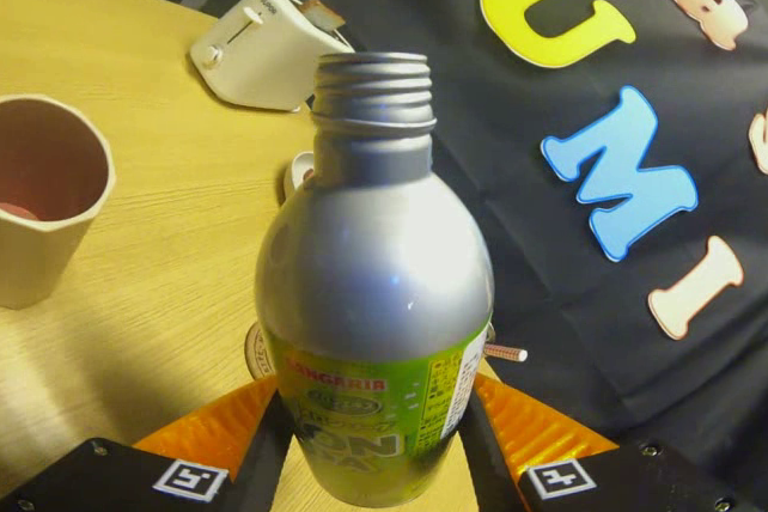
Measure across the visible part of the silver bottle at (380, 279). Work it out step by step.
True size ≈ 5.8 cm
Edges: (255, 279), (492, 279)
Size in pixels = 492 - 255 = 237 px
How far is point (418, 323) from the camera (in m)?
0.08
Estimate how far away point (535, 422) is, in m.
0.10
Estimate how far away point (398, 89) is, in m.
0.08
